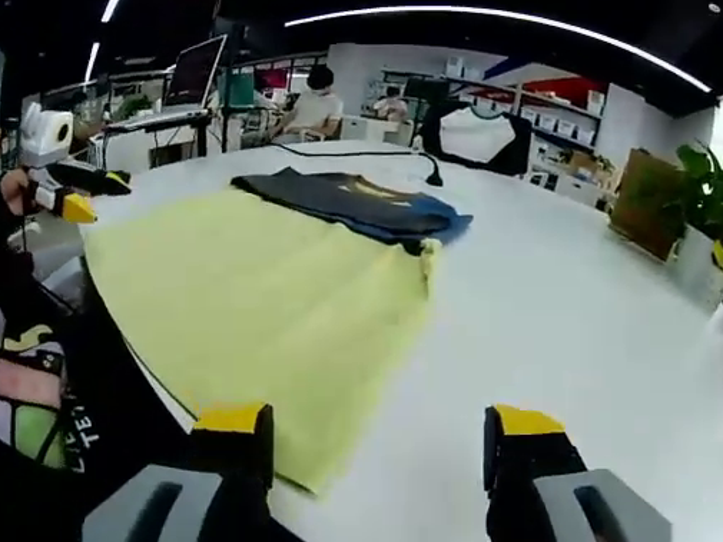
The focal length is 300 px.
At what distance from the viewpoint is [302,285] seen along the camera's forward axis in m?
0.232

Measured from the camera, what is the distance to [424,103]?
351.0 cm

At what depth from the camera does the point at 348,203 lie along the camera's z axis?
1.322 feet

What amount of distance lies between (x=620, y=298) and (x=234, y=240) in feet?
1.527

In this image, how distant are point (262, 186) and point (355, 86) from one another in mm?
6319

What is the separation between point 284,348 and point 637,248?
0.818m

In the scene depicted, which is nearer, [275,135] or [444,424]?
[444,424]

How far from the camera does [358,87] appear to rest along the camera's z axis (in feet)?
17.971

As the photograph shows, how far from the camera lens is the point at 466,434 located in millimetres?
134

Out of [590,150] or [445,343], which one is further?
[590,150]

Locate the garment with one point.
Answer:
(352, 203)

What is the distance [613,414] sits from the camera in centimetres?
13.6

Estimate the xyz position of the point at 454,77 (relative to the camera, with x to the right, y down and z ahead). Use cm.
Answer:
(159.3, -343.6, 436.4)

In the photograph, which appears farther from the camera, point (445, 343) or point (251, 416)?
point (445, 343)

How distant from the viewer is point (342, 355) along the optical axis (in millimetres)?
173

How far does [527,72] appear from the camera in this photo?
3728mm

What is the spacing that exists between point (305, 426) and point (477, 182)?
29.50 inches

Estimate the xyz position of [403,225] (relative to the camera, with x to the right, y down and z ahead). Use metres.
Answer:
(0.047, -0.053, 0.342)
